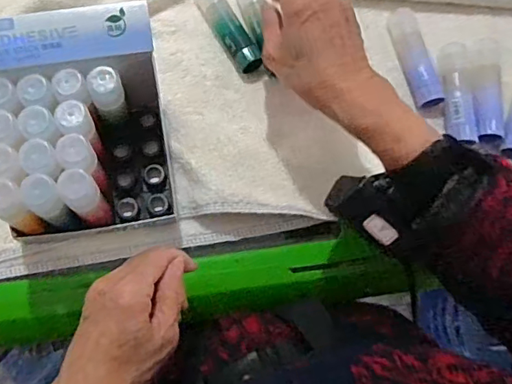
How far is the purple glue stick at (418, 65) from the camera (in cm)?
47.5
